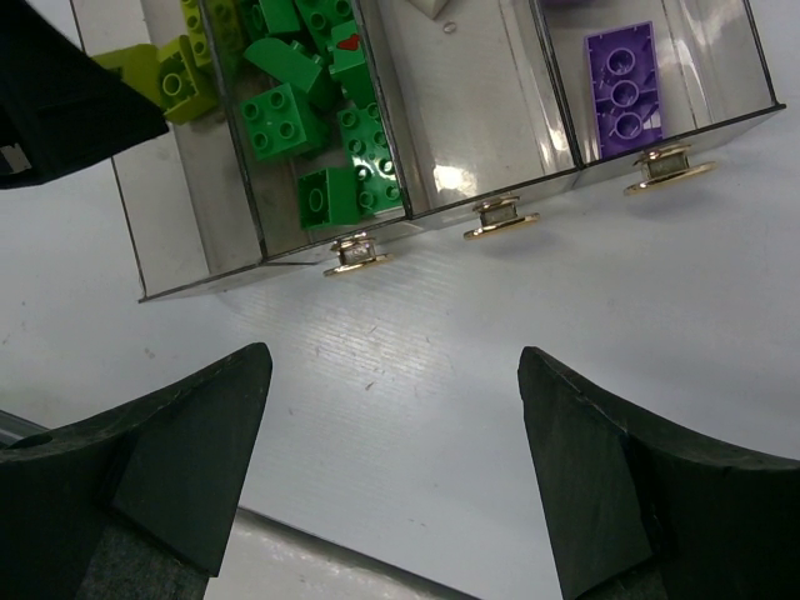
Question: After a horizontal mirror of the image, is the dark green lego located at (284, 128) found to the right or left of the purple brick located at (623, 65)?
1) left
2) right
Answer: 2

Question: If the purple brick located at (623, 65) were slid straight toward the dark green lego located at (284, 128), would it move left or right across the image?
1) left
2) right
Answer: 1

